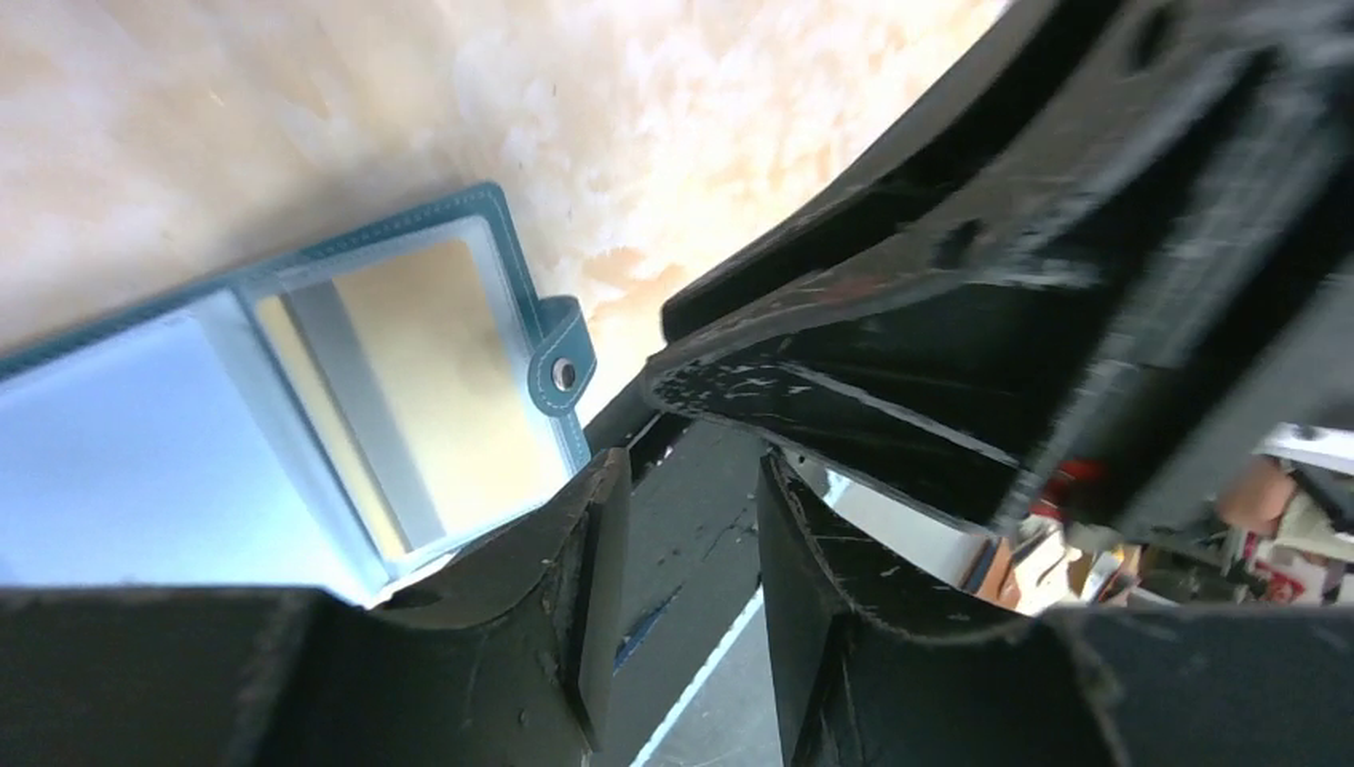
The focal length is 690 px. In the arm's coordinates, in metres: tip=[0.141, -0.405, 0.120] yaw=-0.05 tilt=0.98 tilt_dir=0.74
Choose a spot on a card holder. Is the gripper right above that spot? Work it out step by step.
Card holder: at (401, 368)
Going straight down, the gripper lands at: (473, 398)
Error right in the picture ≈ -0.020 m
Error up in the picture ≈ 0.012 m
Picture right, in the arm's axes = (cos(yaw), sin(yaw)) = (cos(-0.05), sin(-0.05)) = (0.999, -0.050)
Picture up, in the arm's axes = (-sin(yaw), cos(yaw)) = (0.050, 0.999)
Move = error right * picture right + error up * picture up = -0.020 * (0.999, -0.050) + 0.012 * (0.050, 0.999) = (-0.019, 0.013) m
New position = tip + move = (0.141, -0.405) + (-0.019, 0.013) = (0.122, -0.392) m
Length of the move = sqrt((-0.019)^2 + 0.013^2) = 0.023 m
Lined up (within 0.02 m)? 0.023 >= 0.02, so no
